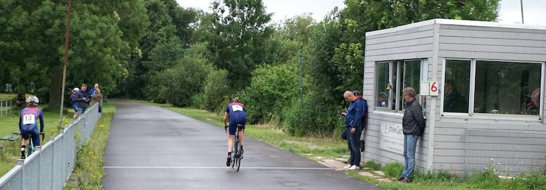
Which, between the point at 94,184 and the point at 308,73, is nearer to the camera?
the point at 94,184

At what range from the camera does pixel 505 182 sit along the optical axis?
12.2m

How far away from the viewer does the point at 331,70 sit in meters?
22.8

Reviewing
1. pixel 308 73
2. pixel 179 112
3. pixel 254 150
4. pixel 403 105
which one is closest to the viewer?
pixel 403 105

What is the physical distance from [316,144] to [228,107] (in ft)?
24.4

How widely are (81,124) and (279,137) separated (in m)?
10.2

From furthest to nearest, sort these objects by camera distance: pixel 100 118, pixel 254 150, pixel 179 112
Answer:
pixel 179 112 > pixel 100 118 > pixel 254 150

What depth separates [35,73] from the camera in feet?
129

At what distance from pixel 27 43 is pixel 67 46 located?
436 inches

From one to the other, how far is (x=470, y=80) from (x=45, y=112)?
34336mm

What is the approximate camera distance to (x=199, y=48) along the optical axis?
75500mm

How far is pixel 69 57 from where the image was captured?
126ft

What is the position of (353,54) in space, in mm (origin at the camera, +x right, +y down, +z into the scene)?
(2297, -1173, 20641)

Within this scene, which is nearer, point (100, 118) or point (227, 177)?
point (227, 177)

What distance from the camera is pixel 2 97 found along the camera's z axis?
50438 millimetres

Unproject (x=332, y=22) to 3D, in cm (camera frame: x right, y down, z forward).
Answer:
(190, -230, 2292)

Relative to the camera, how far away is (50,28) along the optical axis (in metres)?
38.7

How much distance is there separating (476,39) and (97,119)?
901 inches

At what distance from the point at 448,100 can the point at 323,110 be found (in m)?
11.1

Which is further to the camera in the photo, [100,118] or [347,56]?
[100,118]

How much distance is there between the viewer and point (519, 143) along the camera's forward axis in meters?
12.9

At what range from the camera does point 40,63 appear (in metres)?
39.3

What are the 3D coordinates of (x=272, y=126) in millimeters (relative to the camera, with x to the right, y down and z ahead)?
(-16, 1428, 32781)
